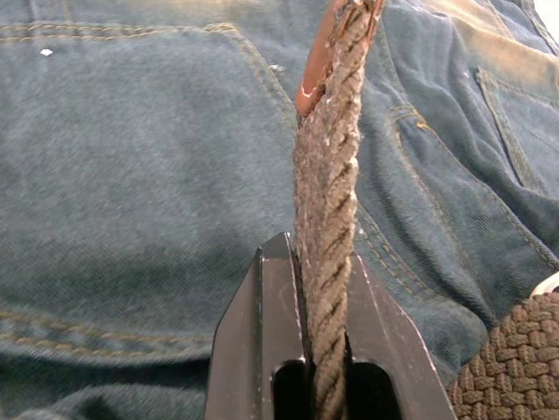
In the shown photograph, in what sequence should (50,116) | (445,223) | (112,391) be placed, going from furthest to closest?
1. (445,223)
2. (50,116)
3. (112,391)

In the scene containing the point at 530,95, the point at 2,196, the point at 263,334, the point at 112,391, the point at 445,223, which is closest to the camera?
the point at 263,334

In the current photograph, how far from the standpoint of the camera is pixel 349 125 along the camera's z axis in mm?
64

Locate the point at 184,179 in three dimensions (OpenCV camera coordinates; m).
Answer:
(-0.036, -0.011, 0.147)

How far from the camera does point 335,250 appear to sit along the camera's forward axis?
0.203 feet

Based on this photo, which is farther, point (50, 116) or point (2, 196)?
point (50, 116)

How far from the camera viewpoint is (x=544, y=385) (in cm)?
10.3

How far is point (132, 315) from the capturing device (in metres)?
0.113

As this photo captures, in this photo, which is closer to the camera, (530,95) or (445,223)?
(445,223)

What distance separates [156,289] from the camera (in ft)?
0.395

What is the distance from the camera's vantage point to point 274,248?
82mm

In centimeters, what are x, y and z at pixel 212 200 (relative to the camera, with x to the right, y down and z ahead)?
(-2.5, -0.3, 14.6)

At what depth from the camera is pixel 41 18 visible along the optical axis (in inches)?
6.45

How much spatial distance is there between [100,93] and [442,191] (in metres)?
0.159

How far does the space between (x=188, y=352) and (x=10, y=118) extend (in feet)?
0.331

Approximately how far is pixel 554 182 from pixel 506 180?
6.8 centimetres

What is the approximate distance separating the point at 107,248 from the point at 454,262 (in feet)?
0.454

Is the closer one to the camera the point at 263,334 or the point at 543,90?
the point at 263,334

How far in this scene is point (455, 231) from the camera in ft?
0.597

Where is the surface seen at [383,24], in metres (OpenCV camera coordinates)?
(0.067, -0.119, 0.256)

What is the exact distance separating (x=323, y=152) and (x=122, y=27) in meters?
0.155

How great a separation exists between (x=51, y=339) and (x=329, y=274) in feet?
0.269

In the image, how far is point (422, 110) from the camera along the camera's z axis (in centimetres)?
23.0
